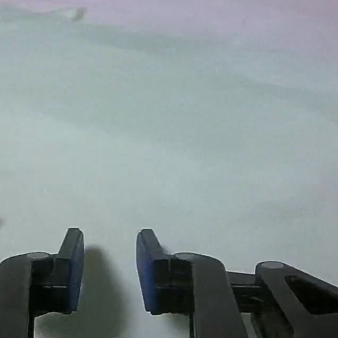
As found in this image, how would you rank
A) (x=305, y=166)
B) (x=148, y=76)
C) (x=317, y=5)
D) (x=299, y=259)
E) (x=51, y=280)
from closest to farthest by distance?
(x=51, y=280) → (x=299, y=259) → (x=305, y=166) → (x=148, y=76) → (x=317, y=5)

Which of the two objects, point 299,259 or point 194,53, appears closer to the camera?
point 299,259

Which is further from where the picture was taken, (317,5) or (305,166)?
(317,5)

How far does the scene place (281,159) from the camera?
0.231 metres

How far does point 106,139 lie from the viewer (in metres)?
0.230

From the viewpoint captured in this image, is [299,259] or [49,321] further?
[299,259]

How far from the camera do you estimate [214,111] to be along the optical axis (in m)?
0.259

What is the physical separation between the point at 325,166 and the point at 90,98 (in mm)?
159

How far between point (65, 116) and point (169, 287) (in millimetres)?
169

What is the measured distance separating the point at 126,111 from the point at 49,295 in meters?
0.174

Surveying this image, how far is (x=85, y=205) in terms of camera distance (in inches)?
7.67

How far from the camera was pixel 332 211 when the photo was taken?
0.206m

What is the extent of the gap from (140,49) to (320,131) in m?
0.154

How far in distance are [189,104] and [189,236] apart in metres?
0.104

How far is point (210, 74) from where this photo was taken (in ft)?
0.947

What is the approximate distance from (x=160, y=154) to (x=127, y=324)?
106mm

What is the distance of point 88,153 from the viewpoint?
220 mm

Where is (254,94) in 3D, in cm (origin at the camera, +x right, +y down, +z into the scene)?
(6.2, -5.3, 27.7)

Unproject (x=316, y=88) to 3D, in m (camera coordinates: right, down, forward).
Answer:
(0.118, -0.061, 0.292)

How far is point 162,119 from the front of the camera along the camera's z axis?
0.247m

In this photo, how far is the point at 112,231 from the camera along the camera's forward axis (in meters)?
0.185

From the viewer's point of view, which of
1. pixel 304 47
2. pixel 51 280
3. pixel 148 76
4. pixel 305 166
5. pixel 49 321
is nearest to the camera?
pixel 51 280

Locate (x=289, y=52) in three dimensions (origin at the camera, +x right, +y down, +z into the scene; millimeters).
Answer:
(110, -101, 329)
